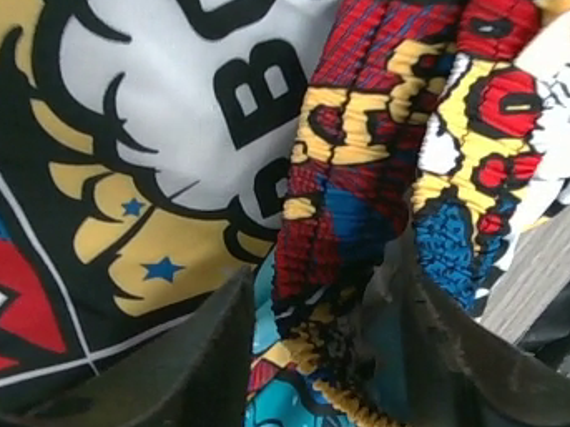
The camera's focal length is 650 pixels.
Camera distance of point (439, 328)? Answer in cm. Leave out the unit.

10.5

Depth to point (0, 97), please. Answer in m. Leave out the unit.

0.134

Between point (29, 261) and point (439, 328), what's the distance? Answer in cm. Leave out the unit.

11.1

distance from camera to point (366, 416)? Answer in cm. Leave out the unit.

14.5

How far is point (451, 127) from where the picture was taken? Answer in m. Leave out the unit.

0.153

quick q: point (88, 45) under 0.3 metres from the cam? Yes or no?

yes

